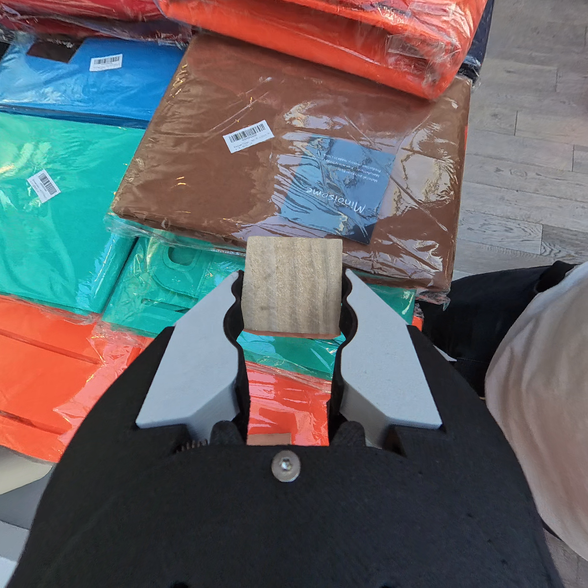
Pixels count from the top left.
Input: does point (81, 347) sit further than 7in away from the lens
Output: Yep.
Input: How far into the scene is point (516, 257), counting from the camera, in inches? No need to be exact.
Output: Around 48in.
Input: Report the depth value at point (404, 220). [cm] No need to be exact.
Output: Around 24cm.
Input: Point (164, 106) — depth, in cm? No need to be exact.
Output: Around 28cm.
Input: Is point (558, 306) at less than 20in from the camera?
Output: Yep.
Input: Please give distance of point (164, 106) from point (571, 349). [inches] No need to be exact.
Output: Around 19in.
